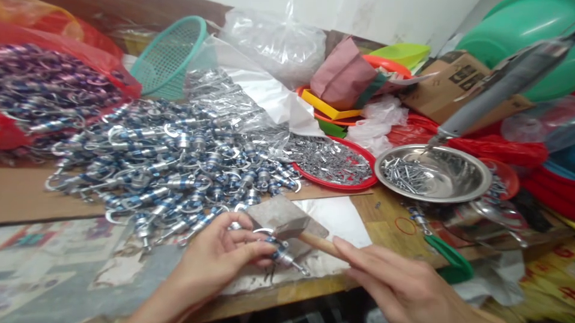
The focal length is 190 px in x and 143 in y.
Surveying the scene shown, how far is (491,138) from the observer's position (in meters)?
0.469

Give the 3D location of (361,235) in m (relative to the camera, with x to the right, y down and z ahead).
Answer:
(0.130, 0.169, 0.321)

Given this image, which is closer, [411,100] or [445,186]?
[445,186]

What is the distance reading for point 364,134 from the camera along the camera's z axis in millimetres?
498

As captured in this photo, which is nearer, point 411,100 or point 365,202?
point 365,202

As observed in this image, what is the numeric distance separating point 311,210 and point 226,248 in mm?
168

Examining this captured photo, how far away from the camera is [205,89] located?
41.4 centimetres

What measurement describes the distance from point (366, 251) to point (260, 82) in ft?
1.553

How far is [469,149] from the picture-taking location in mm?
448

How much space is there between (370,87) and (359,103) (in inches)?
2.67

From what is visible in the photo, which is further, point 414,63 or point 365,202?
point 414,63

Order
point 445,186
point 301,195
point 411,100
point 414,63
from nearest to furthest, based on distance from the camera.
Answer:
point 301,195, point 445,186, point 411,100, point 414,63

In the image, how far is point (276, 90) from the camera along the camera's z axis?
462mm

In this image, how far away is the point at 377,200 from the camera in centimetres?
39.4

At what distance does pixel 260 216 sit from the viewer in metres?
0.270

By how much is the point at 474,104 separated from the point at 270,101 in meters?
0.365

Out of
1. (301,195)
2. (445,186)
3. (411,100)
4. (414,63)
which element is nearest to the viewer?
(301,195)

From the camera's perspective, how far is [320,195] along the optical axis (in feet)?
1.218

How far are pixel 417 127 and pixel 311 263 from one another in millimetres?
513

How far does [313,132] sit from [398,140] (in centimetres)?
23.9

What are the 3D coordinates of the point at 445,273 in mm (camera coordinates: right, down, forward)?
(261, 246, 294)

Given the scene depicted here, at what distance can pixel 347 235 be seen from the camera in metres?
0.317

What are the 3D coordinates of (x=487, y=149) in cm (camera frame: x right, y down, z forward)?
(50.8, -4.1, 43.1)
